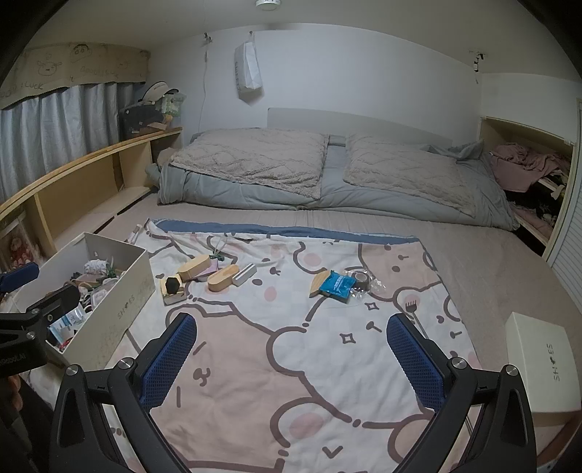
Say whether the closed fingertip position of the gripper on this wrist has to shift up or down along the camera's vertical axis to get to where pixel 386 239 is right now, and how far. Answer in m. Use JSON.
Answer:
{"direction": "up", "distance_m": 0.072}

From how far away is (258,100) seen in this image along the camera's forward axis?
3.456ft

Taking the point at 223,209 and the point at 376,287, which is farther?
the point at 223,209

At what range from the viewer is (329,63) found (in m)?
0.907

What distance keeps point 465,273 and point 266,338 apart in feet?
2.058

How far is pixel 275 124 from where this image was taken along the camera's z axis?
3.677 feet

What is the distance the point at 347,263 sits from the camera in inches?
22.99

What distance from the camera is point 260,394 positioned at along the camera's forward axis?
29.0cm

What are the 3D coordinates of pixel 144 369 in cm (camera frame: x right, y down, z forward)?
(-5.3, 4.3, 6.0)

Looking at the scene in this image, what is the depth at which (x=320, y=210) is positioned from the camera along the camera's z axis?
92.5cm

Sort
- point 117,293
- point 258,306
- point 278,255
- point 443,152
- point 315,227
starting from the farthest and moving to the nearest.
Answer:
point 443,152, point 315,227, point 278,255, point 258,306, point 117,293

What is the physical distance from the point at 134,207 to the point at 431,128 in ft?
5.548

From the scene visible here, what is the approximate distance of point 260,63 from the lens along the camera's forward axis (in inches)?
36.32

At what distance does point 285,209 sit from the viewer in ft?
2.988

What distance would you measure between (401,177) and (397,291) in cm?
60.8

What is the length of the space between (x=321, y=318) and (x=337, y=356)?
0.093 m

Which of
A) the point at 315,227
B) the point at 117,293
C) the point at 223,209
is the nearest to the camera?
the point at 117,293

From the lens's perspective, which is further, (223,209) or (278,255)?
(223,209)

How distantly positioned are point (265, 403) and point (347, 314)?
0.246m

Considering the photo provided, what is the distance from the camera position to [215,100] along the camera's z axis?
3.453 ft

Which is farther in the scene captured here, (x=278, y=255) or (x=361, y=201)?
(x=361, y=201)

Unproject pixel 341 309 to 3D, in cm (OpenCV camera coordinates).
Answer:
(10.2, 12.4, 45.5)

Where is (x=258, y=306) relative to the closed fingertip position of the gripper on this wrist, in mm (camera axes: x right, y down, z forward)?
(-71, 79, 323)

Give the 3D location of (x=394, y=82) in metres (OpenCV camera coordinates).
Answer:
(0.581, -0.968, 0.923)

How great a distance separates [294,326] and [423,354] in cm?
36.2

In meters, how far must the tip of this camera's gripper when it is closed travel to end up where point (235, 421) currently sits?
0.253

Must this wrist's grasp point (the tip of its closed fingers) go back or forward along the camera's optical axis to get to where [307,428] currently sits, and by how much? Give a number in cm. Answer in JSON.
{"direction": "forward", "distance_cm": 11.5}
